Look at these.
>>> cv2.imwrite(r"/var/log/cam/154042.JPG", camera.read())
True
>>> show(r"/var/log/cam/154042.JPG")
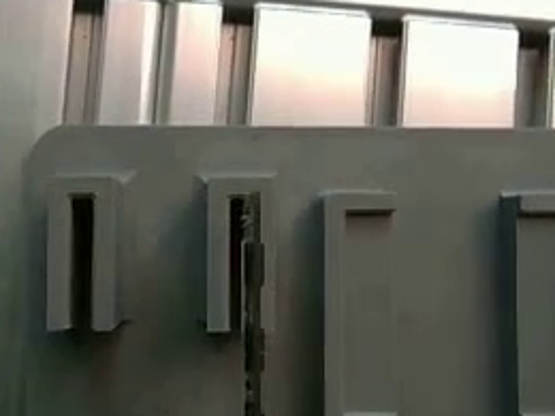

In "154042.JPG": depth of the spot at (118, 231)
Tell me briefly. I'd estimate 19.2 centimetres.
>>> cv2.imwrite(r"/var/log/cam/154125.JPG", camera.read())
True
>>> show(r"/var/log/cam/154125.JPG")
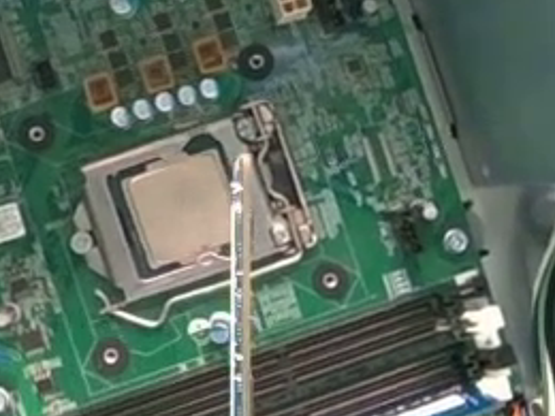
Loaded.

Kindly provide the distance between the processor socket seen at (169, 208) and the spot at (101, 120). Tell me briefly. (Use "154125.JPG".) Roughly 3.6 centimetres in a straight line.
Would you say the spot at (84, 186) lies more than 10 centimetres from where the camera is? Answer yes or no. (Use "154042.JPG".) yes
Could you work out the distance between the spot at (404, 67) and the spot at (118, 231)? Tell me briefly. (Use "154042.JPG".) 8.8 centimetres
